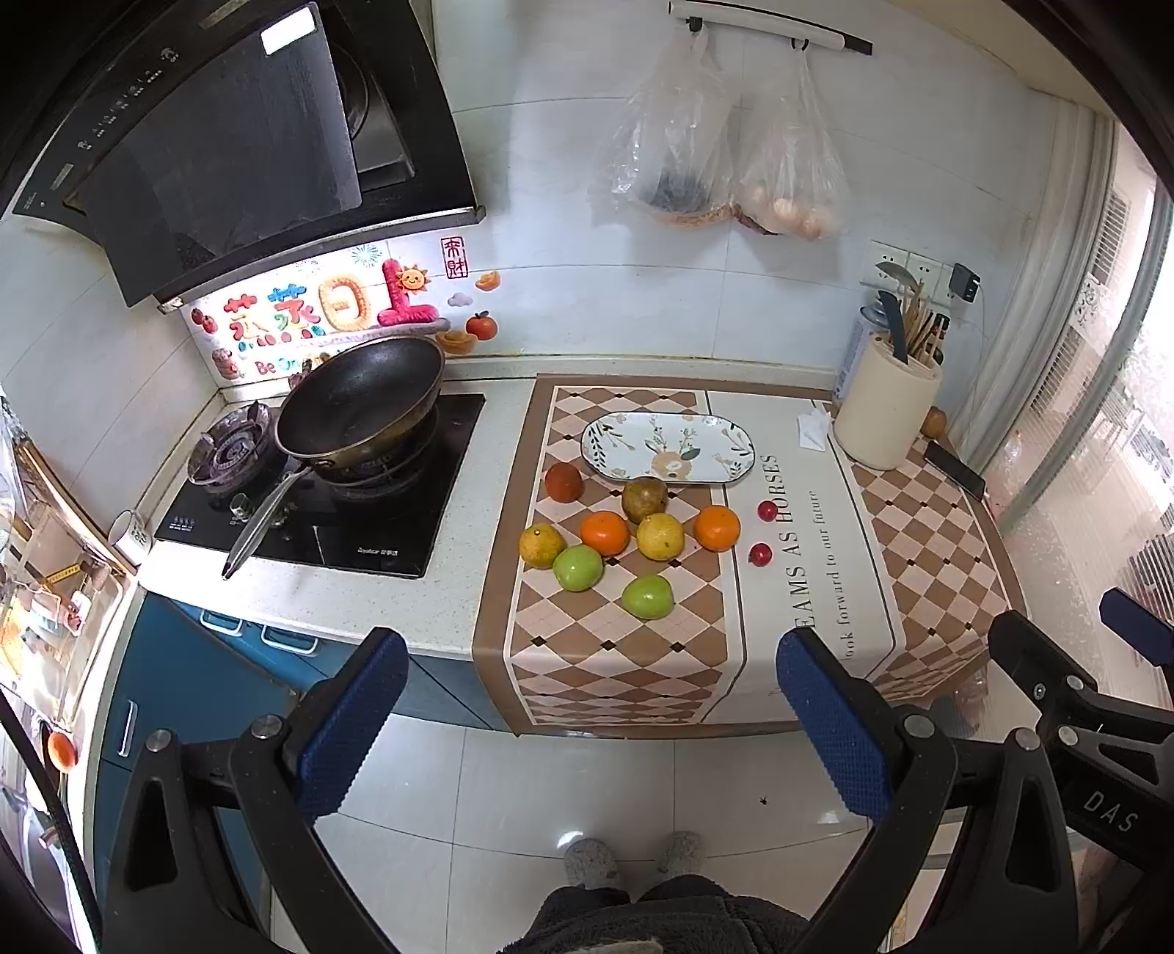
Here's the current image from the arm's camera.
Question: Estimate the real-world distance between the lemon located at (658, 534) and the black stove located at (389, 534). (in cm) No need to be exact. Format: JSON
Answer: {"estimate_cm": 39}

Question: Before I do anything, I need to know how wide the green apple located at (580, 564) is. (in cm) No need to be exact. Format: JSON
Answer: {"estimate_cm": 6}

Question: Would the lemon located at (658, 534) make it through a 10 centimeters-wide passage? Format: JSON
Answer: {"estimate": true}

